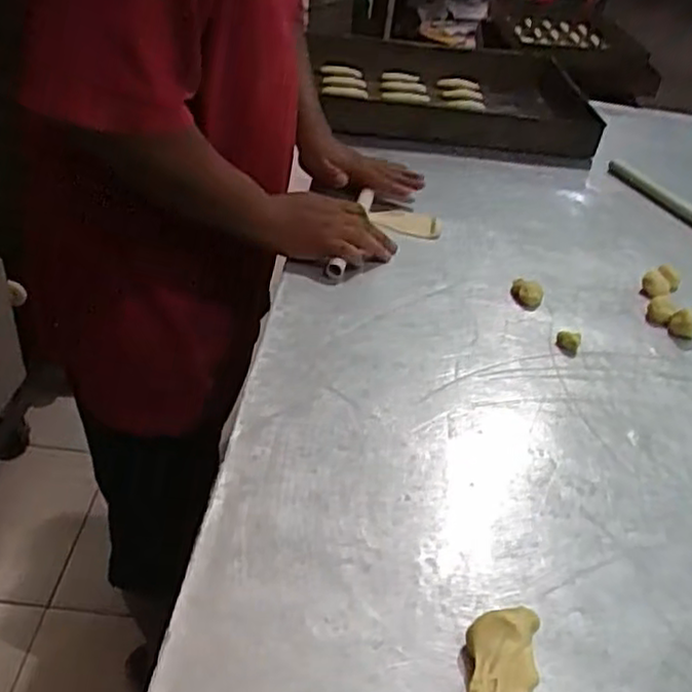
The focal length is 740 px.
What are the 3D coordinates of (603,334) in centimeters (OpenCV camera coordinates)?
(28.5, -1.3, 82.1)

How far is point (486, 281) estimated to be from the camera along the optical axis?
862 millimetres

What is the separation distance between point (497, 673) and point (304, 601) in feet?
0.445

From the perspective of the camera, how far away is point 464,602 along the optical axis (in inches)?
20.82

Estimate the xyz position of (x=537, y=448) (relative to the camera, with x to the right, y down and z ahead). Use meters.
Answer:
(0.170, 0.091, 0.658)

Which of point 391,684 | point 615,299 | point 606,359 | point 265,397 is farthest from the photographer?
point 615,299

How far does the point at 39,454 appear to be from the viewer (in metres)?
1.651

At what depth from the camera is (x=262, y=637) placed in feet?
1.607

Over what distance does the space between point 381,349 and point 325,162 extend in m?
0.348

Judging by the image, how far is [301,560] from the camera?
1.775 ft

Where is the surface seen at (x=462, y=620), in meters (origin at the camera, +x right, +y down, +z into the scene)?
(0.081, 0.190, 0.515)

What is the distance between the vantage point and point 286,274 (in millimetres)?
843

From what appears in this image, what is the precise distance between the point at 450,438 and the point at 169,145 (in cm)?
37.3

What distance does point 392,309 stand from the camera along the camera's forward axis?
800mm

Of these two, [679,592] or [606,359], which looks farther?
[606,359]

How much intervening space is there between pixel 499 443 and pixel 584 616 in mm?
172

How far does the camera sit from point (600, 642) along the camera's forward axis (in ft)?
1.693

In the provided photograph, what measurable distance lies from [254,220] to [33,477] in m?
1.064

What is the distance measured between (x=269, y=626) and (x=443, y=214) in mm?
648

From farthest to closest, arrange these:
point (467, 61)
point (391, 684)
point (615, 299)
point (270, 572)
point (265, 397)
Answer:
point (467, 61) > point (615, 299) > point (265, 397) > point (270, 572) > point (391, 684)

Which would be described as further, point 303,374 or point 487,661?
point 303,374

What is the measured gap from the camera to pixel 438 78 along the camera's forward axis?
1314mm
